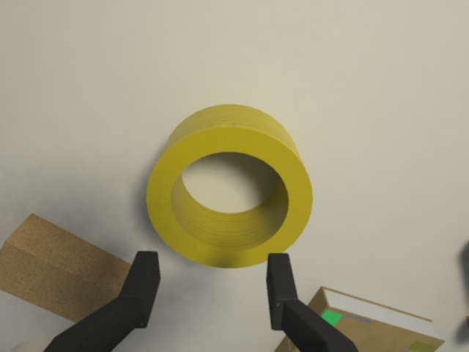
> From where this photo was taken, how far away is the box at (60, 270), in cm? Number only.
25
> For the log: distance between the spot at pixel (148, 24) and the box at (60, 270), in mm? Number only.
191
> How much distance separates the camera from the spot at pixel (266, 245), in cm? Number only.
23
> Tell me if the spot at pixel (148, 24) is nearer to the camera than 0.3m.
yes
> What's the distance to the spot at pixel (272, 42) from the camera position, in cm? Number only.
21
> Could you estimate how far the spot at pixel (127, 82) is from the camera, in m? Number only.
0.22
